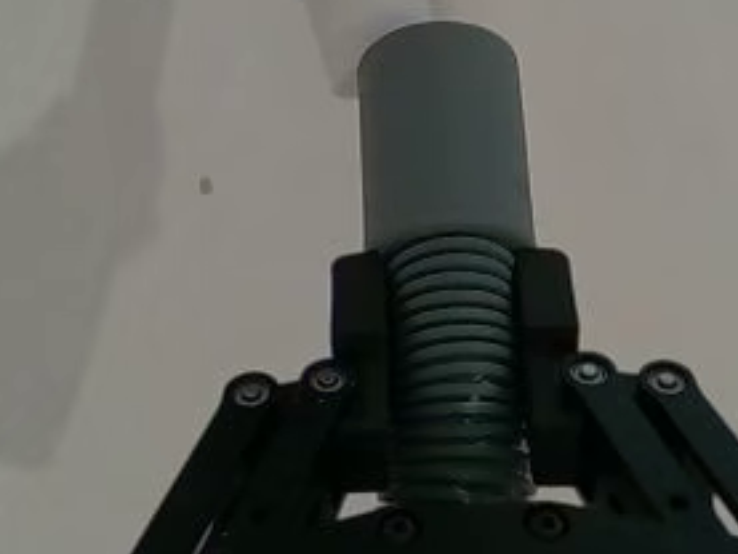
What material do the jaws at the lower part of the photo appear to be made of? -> Black plastic or dark-coated metal
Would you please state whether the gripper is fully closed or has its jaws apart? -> Jaws apart
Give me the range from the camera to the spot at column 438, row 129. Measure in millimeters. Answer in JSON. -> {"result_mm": 163}
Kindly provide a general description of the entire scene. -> A black mechanical gripper with jointed arms extends from the bottom of the view, with a grey cylindrical form and a dark ribbed section between its jaws. Behind it is a pale, plain surface bearing soft shadows and a small dark spot. The lighting is rather dim.
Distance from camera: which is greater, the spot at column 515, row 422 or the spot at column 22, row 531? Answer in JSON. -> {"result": "spot at column 22, row 531"}
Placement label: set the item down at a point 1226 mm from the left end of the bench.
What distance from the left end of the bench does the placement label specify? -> The label specifies a distance of 1226 mm.
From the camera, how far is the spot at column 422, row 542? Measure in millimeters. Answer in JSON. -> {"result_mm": 115}
